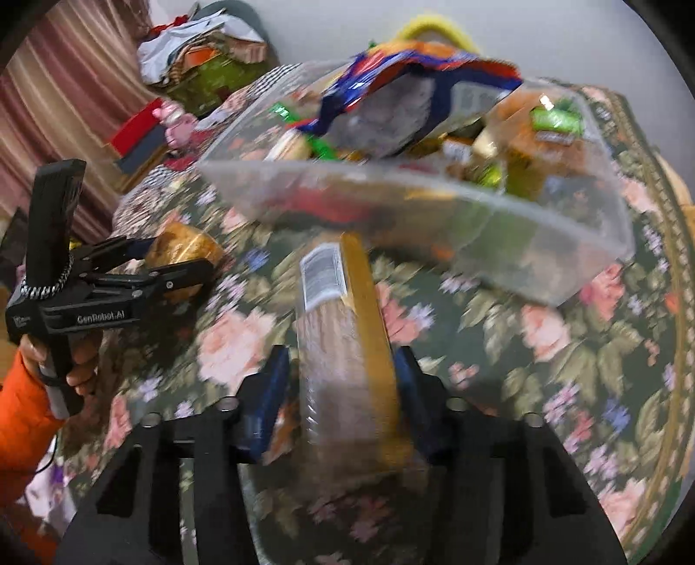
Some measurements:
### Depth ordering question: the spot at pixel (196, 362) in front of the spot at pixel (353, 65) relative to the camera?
No

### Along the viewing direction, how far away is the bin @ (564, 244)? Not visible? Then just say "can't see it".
The bin @ (564, 244) has a depth from the camera of 7.8cm.

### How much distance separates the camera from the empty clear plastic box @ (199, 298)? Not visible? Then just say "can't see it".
can't see it

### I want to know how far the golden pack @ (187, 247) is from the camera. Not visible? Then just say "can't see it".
The camera depth at the golden pack @ (187, 247) is 17.2cm.

